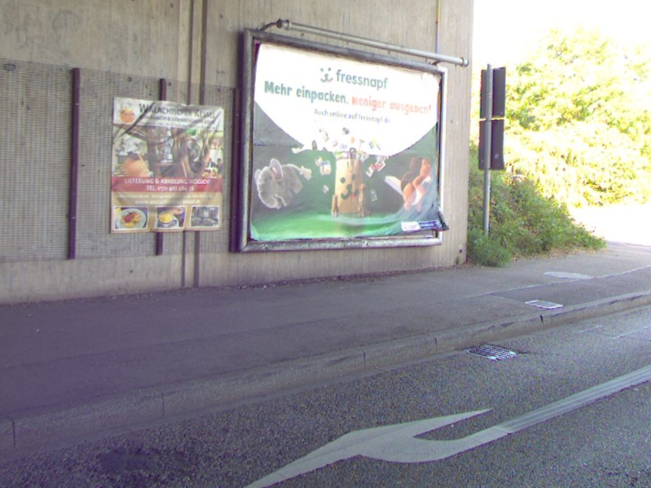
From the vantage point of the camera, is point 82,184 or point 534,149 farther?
point 534,149

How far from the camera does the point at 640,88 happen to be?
58.7 m

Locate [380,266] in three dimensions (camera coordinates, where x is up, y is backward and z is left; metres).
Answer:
(-0.31, -11.23, -0.82)

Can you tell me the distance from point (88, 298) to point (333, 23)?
4.95 meters

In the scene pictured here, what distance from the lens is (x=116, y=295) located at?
8306mm

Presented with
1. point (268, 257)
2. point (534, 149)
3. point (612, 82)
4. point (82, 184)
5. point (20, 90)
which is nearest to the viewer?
point (20, 90)

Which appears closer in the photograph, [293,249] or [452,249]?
[293,249]

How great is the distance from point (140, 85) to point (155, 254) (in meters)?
1.90

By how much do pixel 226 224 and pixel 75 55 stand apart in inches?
106

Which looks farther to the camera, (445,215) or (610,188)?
(610,188)

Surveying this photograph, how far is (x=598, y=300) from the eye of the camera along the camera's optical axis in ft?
31.4

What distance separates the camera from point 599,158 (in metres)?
49.0

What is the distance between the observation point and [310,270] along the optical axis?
10.3m

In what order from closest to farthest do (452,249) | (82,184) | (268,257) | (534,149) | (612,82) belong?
(82,184) < (268,257) < (452,249) < (534,149) < (612,82)

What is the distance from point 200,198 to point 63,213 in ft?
5.64

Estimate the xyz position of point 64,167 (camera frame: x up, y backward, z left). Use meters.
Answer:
(0.80, -7.95, 2.81)

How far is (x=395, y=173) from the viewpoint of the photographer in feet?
36.4

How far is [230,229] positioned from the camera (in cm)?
941

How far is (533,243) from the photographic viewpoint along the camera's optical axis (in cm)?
1460

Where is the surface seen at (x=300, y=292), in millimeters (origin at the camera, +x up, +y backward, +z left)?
(-547, -9009, 294)

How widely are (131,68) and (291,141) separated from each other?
2.35 metres

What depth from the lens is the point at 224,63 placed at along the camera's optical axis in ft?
30.1

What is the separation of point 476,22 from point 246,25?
4.79m
